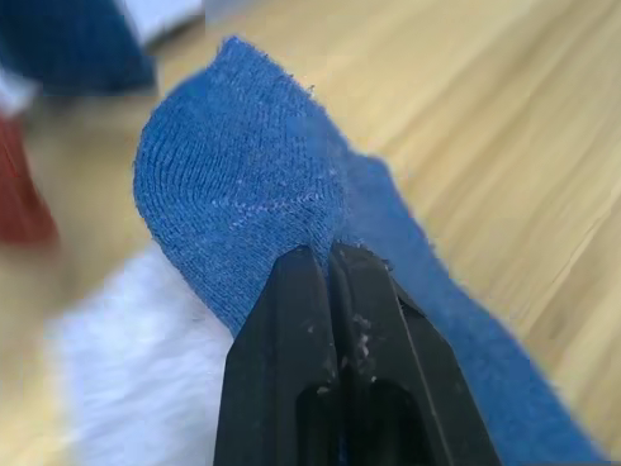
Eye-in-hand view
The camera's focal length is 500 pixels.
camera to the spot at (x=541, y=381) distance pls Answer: 0.145 metres.
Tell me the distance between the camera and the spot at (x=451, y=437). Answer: 0.058 metres.
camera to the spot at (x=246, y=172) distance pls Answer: 0.113 metres.
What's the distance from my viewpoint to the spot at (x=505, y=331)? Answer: 0.158 metres.
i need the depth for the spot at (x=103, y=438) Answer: 0.133 metres.
